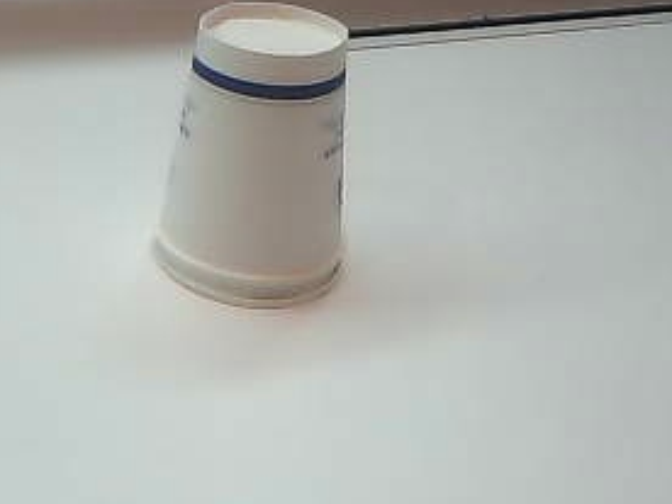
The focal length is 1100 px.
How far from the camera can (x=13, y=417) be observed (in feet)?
1.104

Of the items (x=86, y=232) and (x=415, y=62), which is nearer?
(x=86, y=232)

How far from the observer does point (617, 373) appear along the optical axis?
1.342 feet

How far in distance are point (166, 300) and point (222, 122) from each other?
7.1 cm

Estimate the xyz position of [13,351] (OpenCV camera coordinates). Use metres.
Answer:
(-0.109, 0.034, 0.364)

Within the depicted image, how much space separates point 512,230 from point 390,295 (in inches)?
3.35

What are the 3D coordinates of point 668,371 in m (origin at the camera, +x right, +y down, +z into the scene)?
(0.118, 0.043, 0.415)

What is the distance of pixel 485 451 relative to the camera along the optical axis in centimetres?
35.9

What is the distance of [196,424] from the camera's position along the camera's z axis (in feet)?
1.143

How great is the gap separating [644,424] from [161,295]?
0.172 metres

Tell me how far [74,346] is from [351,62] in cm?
32.1

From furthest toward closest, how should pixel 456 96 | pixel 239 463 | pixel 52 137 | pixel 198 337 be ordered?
pixel 456 96
pixel 52 137
pixel 198 337
pixel 239 463

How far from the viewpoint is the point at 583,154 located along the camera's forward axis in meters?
0.570

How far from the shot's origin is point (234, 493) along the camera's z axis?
12.80 inches

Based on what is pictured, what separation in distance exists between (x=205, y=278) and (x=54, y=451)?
4.18 inches

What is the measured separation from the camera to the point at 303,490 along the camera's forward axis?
13.03 inches

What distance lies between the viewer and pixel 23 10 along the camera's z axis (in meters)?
0.647

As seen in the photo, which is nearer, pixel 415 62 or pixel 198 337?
pixel 198 337

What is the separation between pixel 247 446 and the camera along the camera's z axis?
1.126ft

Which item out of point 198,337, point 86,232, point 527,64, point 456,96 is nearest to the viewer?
point 198,337

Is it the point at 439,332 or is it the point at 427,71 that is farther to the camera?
the point at 427,71

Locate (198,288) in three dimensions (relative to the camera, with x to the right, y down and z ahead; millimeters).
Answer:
(-52, 14, 414)

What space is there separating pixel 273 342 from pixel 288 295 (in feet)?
0.099
